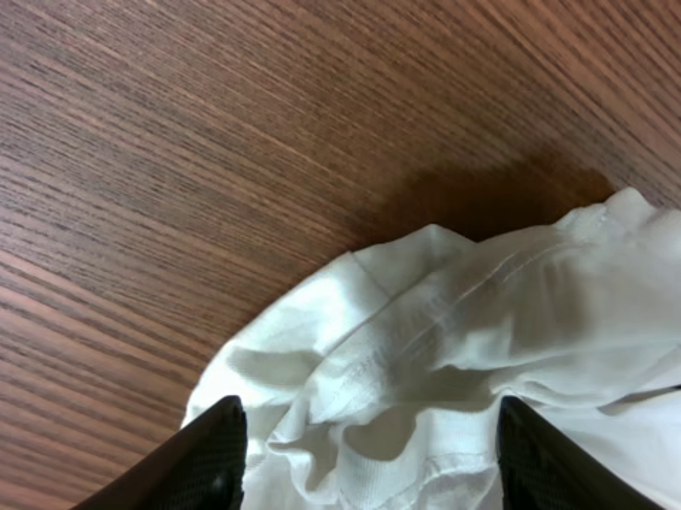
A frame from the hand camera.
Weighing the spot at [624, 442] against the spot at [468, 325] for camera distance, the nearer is the spot at [468, 325].
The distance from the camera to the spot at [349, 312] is 13.7 cm.
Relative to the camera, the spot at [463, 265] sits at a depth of 13.1 cm.
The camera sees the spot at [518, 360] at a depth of 12.8 cm.
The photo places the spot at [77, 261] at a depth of 13.3 cm.
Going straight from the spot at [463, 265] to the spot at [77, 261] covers 10.8 cm.
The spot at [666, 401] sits 15.5 cm from the camera.
